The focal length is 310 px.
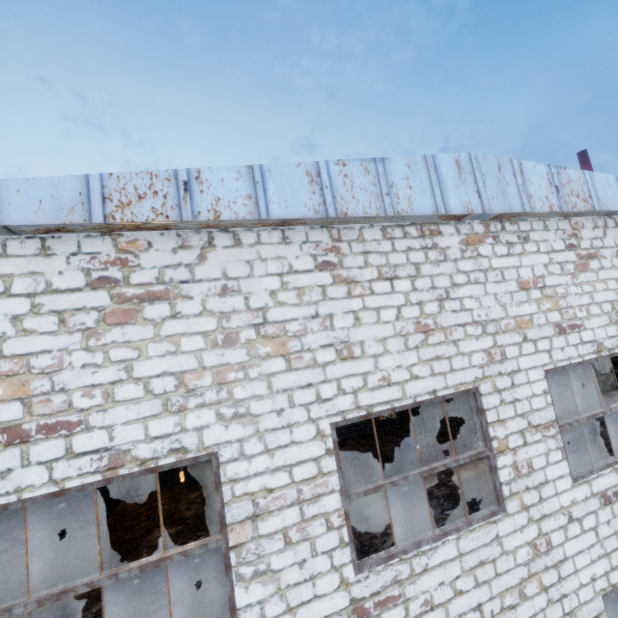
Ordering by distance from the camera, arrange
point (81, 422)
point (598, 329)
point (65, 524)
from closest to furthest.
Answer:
point (81, 422) < point (598, 329) < point (65, 524)

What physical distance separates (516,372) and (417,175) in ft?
13.4

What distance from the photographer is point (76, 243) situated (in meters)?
4.04

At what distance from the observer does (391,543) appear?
655 cm

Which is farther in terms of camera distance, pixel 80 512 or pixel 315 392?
pixel 80 512

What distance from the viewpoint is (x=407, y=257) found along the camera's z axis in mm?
5520

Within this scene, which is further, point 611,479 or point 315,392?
point 611,479

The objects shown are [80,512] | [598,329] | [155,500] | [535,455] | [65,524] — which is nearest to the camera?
[535,455]

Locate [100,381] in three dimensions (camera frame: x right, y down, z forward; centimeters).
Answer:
(-260, 91, 386)

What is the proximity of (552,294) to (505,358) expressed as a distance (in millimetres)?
1960

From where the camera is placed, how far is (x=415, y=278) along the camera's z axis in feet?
18.0

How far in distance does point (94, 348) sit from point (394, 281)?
4.54m

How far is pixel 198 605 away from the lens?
573cm

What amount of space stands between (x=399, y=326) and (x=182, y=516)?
9024mm

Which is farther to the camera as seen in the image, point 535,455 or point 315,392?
point 535,455

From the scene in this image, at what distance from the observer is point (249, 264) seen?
466cm

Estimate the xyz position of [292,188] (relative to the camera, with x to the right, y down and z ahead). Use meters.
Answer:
(-0.26, -1.85, 4.75)

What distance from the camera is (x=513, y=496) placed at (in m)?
5.31

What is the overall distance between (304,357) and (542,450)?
15.8ft

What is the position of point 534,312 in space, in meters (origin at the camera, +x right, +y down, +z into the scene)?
(4.51, 0.07, 6.19)

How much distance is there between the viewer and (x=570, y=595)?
5305 millimetres

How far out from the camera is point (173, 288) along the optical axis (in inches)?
169

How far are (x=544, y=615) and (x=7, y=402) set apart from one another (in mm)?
8501
